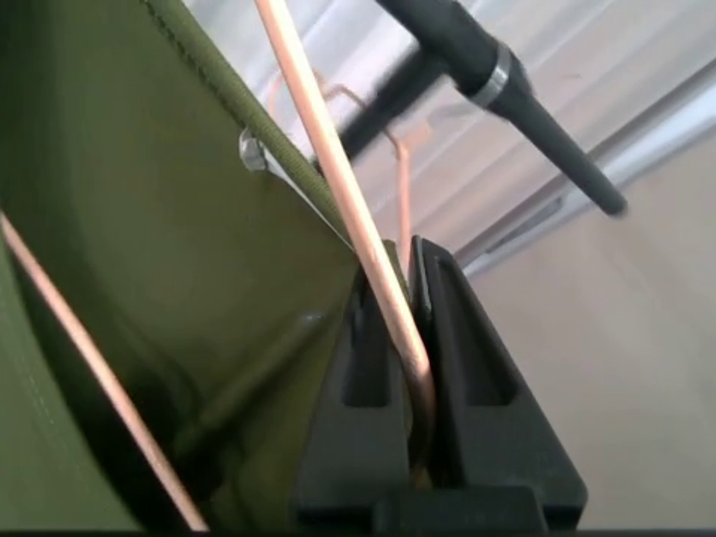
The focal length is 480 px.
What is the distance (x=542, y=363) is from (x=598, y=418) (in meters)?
0.179

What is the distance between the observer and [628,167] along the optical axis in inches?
48.21

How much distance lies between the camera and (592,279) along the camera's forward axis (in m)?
1.175

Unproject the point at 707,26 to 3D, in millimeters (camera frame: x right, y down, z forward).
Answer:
(774, -537, 1045)

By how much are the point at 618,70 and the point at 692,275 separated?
0.503 metres

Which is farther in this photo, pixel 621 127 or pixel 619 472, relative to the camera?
pixel 621 127

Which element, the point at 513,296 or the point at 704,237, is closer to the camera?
the point at 704,237

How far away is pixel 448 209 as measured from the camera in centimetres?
141.2

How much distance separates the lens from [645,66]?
3.662 ft

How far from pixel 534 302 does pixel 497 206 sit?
0.337 m

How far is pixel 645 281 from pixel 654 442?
353mm

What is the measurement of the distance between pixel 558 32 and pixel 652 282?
591mm

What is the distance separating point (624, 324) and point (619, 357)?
76 mm

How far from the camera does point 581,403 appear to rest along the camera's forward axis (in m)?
1.106

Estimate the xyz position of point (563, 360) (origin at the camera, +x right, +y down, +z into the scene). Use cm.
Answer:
(49.8, 22.3, 116.3)

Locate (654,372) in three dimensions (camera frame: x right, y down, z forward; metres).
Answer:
(0.638, 0.223, 1.025)

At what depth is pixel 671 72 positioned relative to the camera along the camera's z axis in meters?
1.133

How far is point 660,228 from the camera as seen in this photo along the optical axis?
1.110 m

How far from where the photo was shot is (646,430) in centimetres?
100.2

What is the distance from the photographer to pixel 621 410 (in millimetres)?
1045

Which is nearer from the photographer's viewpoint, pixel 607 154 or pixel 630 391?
pixel 630 391
